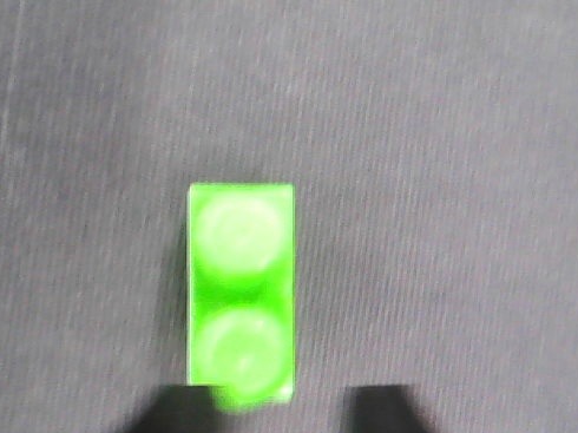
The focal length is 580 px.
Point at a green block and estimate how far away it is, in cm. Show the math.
Location: (241, 224)
Endpoints: (189, 297), (293, 297)
Apparent size = 293 - 189 = 104 px
Real size: about 3.1 cm
Depth = focal length * real size / apparent size = 580 * 3.1 / 104 = 17.3 cm
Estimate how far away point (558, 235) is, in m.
0.224
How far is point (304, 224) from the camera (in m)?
0.213
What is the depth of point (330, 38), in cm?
21.4
